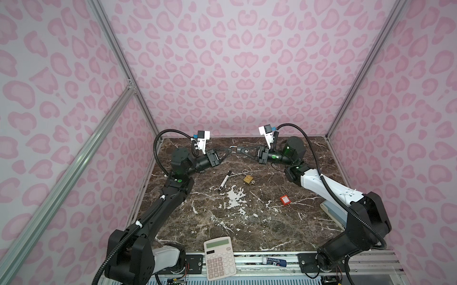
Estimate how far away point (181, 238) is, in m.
0.82
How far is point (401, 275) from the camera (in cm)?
72.4
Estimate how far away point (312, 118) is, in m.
1.15
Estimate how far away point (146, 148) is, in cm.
112.7
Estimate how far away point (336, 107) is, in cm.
109.3
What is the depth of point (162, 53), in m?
0.86
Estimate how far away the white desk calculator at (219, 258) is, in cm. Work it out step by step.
True size ~ 11.8 cm
Endpoints: (205, 260), (233, 256)
Apparent size = sqrt((233 - 205)**2 + (260 - 256)**2) = 28 px
Focal length ~ 180 px
Depth = focal length * true size / apparent size = 180 * 11.8 / 28 = 75.9 cm
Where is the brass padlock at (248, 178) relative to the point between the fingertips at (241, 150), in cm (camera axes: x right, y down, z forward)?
5.2, 15.9, 30.1
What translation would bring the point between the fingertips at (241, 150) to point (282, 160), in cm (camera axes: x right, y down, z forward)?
15.4, 3.8, -3.4
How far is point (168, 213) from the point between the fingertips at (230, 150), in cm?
31.5
